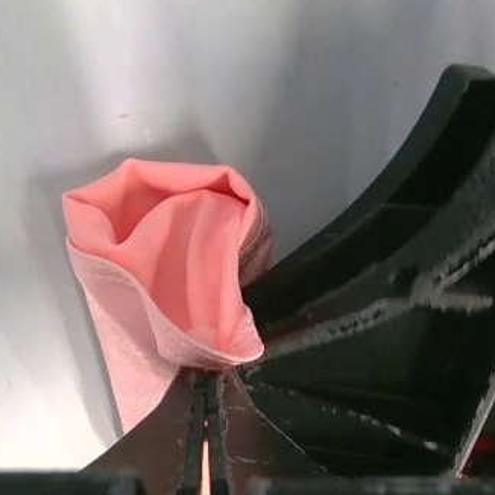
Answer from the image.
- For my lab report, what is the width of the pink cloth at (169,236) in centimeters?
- 5.6 centimetres
